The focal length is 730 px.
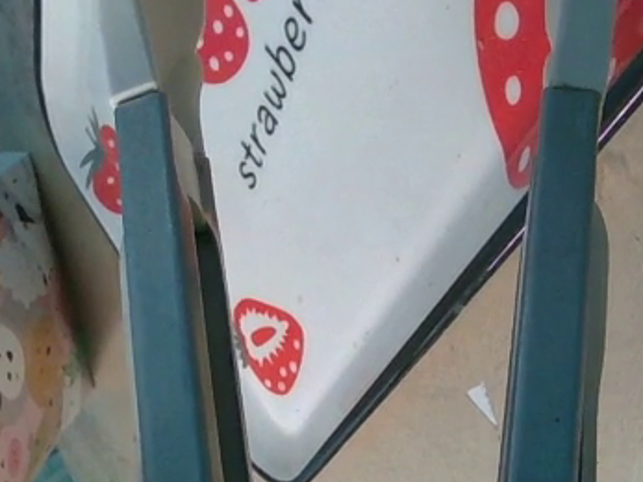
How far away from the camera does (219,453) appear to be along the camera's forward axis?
0.080m

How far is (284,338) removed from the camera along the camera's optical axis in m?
0.308

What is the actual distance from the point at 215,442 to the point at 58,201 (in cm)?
46.9

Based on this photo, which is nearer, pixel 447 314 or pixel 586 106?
pixel 586 106

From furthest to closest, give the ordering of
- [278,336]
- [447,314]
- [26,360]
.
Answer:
1. [26,360]
2. [278,336]
3. [447,314]

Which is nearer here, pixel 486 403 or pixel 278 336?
pixel 486 403

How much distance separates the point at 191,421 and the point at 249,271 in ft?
0.773

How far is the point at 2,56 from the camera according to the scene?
50.8 cm

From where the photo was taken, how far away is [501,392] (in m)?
0.215

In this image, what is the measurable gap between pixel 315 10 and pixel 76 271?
367 millimetres

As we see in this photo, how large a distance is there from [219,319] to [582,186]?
0.045 meters

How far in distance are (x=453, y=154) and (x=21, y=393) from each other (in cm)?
36.9

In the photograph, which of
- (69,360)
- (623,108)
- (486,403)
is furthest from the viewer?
(69,360)

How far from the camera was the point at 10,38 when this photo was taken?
1.572ft

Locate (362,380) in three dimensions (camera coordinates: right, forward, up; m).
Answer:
(0.015, 0.264, -0.051)

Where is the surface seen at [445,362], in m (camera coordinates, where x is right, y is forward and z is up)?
(0.040, 0.232, -0.039)

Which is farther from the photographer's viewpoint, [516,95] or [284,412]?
[284,412]

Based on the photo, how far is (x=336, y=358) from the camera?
10.98 inches

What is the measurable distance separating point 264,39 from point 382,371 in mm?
118

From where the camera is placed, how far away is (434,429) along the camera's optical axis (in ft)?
0.817

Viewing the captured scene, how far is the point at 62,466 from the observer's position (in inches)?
36.17

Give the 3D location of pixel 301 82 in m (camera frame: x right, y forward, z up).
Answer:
(-0.006, 0.243, 0.051)

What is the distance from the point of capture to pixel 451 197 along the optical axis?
203mm
